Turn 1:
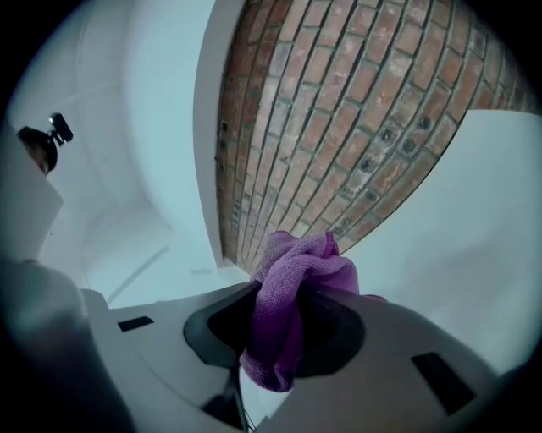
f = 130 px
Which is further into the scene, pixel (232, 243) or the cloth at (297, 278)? Pixel (232, 243)
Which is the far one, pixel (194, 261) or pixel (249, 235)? Pixel (194, 261)
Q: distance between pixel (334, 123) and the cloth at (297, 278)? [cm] 38 centimetres
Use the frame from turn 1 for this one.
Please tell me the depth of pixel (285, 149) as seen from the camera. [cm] 38 centimetres
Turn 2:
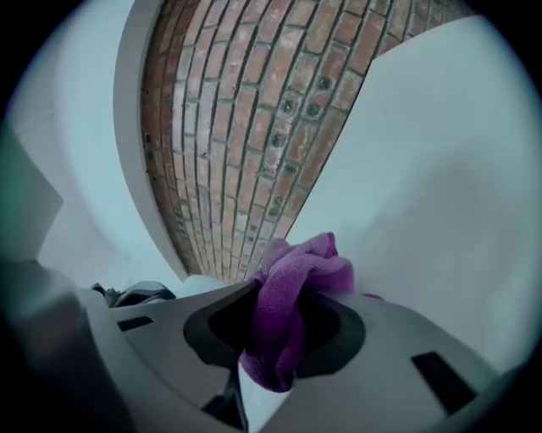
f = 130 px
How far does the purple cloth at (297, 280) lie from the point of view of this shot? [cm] 8 centimetres
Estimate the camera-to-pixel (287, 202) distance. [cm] 45 centimetres
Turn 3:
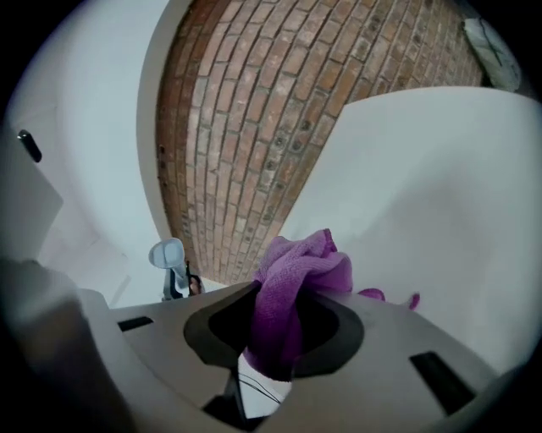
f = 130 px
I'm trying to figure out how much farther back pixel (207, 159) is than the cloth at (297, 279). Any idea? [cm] 40 centimetres
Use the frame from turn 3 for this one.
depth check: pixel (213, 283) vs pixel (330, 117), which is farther Pixel (213, 283)
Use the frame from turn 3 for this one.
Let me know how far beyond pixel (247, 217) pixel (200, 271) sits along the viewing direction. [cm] 49 centimetres
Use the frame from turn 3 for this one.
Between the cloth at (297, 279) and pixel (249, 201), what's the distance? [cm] 53 centimetres
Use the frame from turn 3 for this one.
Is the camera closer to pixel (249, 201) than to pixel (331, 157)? No
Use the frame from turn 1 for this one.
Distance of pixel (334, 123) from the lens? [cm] 27 centimetres
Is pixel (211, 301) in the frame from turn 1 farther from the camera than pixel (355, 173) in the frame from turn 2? No
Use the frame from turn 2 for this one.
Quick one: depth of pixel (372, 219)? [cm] 15 centimetres
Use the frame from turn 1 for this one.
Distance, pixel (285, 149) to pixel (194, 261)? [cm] 153 centimetres
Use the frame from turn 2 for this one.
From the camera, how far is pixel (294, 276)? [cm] 8 centimetres
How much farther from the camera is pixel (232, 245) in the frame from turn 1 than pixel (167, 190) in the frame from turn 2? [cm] 54 centimetres
